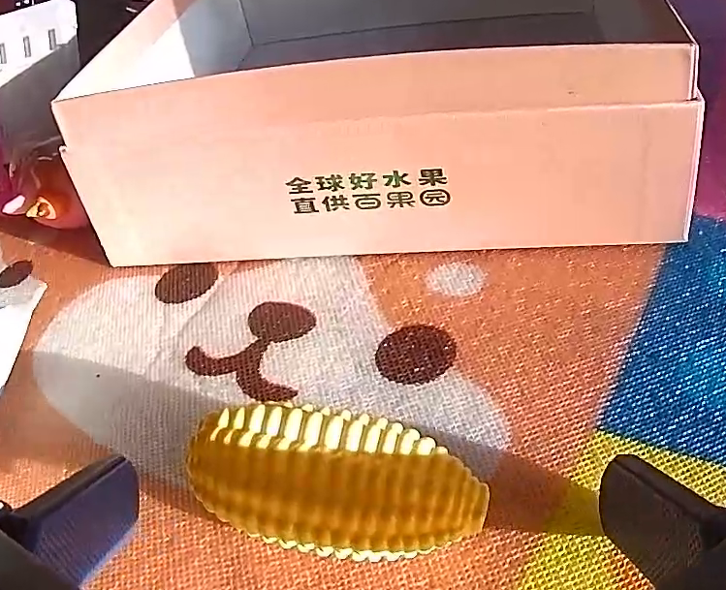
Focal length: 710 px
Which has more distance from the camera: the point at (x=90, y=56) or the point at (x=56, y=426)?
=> point at (x=90, y=56)
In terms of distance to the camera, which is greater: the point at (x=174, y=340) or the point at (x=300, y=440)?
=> point at (x=174, y=340)
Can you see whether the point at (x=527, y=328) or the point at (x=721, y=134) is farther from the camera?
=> point at (x=721, y=134)
